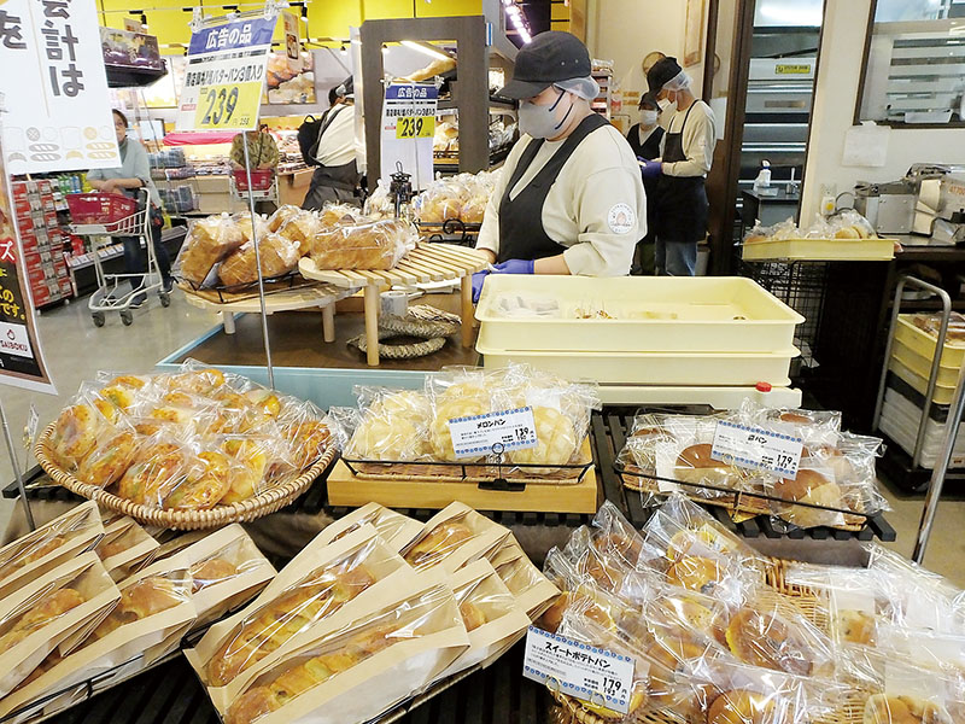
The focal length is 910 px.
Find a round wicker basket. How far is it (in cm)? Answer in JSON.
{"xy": [183, 518], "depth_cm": 125.2}
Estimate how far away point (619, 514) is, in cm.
130.2
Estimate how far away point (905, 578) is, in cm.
123.1
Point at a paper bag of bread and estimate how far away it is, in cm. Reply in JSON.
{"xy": [296, 607], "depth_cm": 113.2}
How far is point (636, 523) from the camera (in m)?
1.310
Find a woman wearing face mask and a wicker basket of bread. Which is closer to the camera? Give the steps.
Woman wearing face mask: pixel (562, 174), depth ≈ 213.3 cm
Wicker basket of bread: pixel (187, 447), depth ≈ 134.8 cm
Comparison: 134.8 < 213.3
Closer: wicker basket of bread
